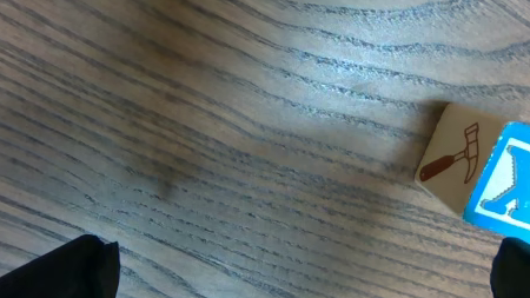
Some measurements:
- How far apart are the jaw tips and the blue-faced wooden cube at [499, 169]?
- ~0.063 m
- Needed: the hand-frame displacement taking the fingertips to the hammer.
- Right 0.047 m, up 0.004 m and forward 0.035 m
